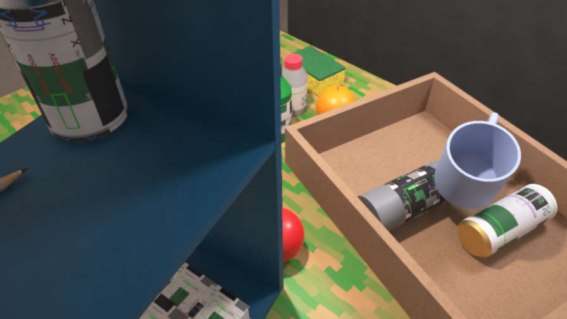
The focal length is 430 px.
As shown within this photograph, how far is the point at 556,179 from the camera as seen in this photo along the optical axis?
603mm

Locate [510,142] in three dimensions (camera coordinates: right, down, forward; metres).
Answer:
(0.274, -0.020, 0.520)

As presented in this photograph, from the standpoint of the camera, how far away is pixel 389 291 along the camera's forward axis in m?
0.536

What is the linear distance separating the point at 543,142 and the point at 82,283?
38.99 inches

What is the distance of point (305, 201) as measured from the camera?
643 mm

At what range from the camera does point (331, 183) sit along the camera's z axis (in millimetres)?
573

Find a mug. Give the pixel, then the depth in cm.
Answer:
[478,159], 59.1 cm

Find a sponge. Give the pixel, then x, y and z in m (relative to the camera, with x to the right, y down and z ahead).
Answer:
[321,69], at (0.072, -0.171, 0.825)

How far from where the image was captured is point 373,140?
73.5 cm

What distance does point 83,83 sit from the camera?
12.64 inches

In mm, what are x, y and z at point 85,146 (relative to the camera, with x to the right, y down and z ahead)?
(-162, -11, 355)

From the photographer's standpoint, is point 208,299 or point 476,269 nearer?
point 208,299

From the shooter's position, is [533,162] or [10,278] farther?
[533,162]

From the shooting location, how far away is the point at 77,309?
25.4 centimetres

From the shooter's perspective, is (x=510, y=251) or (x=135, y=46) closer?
(x=135, y=46)

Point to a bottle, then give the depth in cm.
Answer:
[297,83], 73.5 cm

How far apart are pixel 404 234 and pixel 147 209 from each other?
0.396 metres

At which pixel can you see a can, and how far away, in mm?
(507, 220), 548 mm

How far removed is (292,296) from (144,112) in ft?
0.956

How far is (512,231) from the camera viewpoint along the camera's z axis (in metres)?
0.547

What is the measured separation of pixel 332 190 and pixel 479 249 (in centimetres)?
20.0
